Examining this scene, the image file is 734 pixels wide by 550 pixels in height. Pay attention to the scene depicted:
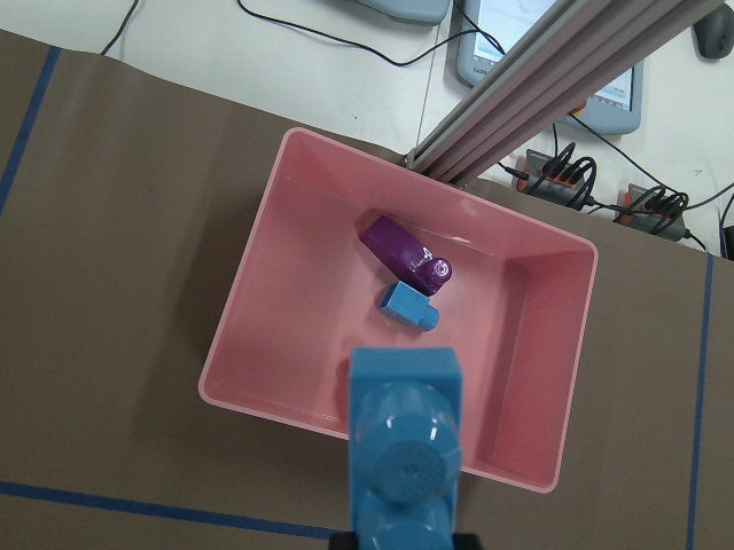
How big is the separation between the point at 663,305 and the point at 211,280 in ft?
1.783

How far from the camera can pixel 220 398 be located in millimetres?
435

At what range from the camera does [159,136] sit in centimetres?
52.6

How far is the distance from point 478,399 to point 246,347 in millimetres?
252

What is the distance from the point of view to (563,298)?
548mm

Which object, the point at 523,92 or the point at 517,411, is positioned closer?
the point at 523,92

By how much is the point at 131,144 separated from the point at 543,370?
18.26 inches

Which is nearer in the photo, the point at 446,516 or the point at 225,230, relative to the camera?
the point at 446,516

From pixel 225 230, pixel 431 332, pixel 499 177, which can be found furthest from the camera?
pixel 499 177

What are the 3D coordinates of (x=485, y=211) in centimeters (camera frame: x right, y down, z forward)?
(11.4, -6.5, 51.5)

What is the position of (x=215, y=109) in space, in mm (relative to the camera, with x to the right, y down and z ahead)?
(-156, -173, 546)

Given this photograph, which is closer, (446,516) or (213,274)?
(446,516)

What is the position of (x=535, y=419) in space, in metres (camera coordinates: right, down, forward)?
(0.165, 0.140, 0.525)

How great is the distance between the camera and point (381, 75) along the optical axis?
73.0 cm

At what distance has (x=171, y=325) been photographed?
1.643 feet

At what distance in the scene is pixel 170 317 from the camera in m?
0.501

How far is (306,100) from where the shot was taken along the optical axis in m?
0.693

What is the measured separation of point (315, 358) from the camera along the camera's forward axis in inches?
20.96

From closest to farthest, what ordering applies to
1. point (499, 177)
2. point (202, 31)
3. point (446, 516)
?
1. point (446, 516)
2. point (202, 31)
3. point (499, 177)

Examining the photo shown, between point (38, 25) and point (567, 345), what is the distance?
686 mm

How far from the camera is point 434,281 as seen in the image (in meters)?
0.533

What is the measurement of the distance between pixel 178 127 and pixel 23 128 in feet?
0.448

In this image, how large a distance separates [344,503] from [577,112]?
0.613 metres
